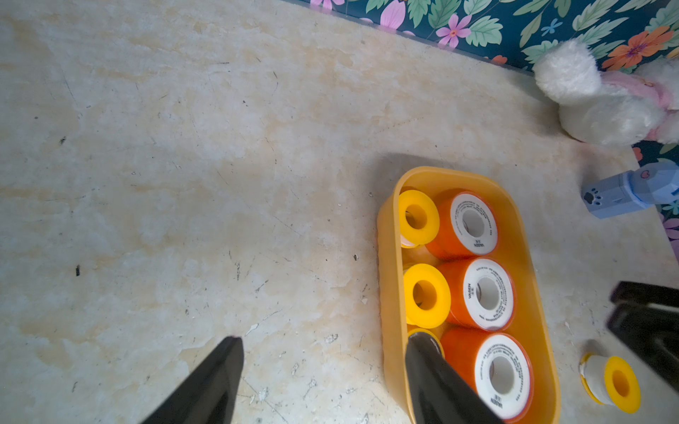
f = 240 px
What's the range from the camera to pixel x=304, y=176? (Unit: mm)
~292 mm
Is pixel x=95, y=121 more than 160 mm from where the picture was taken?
yep
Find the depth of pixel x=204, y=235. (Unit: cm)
~24.5 cm
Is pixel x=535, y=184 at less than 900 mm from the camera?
yep
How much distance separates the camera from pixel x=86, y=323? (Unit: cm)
~20.2 cm
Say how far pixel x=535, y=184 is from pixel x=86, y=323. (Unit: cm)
~59.9 cm
